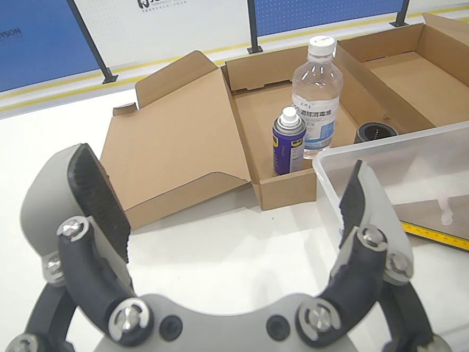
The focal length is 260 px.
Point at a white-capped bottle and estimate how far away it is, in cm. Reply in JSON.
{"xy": [318, 80], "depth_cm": 31.9}
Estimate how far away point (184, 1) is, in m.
2.18
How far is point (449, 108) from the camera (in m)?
0.44
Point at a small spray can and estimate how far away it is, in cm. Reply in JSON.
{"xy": [290, 127], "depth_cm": 33.0}
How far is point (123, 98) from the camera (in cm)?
63.0
